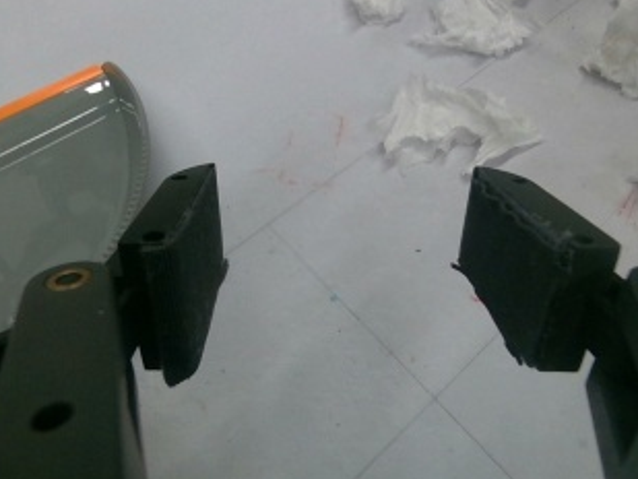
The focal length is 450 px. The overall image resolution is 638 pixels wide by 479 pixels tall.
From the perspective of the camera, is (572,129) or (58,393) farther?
(572,129)

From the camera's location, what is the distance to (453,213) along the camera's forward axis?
0.186 meters

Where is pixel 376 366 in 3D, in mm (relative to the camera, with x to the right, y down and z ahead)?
(20, 45, 157)

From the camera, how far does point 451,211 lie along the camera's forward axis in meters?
0.187

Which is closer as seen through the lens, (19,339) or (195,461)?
(19,339)

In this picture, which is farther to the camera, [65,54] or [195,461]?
[65,54]

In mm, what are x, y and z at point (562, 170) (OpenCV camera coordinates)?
(106, -30, 195)

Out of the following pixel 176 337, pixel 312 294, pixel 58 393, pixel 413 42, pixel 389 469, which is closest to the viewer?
pixel 58 393

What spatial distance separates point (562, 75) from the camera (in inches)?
8.80

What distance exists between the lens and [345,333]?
0.163m

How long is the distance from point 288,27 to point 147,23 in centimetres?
8.0

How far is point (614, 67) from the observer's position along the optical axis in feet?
0.706

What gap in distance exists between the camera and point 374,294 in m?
0.170

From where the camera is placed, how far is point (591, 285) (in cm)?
7.8

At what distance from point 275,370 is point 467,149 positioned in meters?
0.127

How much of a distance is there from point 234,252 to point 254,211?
21 mm

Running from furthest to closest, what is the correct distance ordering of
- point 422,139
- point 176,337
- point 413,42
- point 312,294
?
point 413,42
point 422,139
point 312,294
point 176,337

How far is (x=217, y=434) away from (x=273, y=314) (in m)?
0.045

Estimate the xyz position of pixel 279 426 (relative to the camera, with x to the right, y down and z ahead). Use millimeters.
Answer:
(-13, 62, 148)

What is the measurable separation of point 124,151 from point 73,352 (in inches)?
6.48

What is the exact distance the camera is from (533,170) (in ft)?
0.641

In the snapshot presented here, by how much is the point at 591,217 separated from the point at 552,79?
0.265ft

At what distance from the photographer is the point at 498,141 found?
7.94 inches
